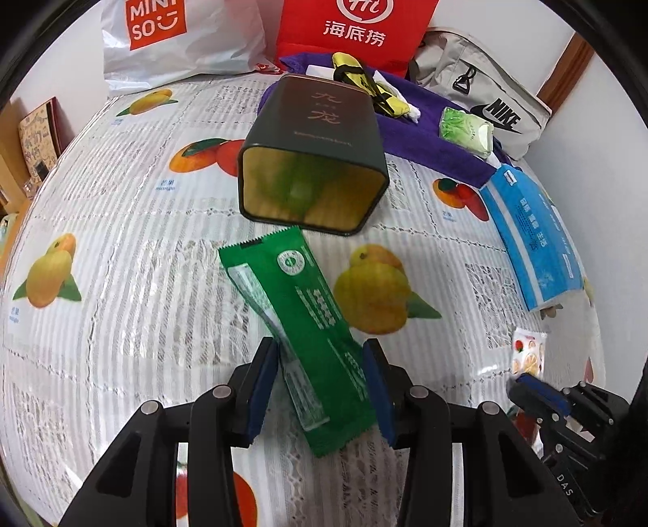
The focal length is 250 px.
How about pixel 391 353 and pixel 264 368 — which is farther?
pixel 391 353

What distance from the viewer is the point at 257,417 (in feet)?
0.231

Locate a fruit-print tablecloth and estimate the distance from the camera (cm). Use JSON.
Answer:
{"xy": [121, 243], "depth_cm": 12.9}

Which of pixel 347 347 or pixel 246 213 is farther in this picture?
pixel 246 213

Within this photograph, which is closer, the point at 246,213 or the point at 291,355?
the point at 291,355

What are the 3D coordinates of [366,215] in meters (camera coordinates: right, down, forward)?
(0.029, -0.041, 0.148)

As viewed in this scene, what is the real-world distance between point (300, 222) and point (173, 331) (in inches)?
4.05

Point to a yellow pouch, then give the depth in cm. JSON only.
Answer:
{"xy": [377, 93], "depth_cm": 21.3}

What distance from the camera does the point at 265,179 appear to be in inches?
4.93

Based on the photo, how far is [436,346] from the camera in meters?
0.148

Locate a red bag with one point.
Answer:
(353, 31)

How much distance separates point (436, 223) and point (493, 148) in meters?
0.258

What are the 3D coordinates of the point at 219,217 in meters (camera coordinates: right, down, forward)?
(-0.067, -0.043, 0.153)

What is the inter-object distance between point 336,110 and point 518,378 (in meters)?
0.246

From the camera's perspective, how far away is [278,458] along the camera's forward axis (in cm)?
10.3

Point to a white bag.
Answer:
(174, 37)

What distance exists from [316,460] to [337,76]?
323 mm

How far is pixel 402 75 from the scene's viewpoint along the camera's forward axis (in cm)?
30.8

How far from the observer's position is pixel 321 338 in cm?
12.0

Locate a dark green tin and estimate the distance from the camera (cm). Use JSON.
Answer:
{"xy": [320, 150], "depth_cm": 11.0}

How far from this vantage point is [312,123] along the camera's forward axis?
11.8 cm

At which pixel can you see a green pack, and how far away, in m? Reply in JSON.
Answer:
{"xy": [466, 129], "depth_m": 0.239}

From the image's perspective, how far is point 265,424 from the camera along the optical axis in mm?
109
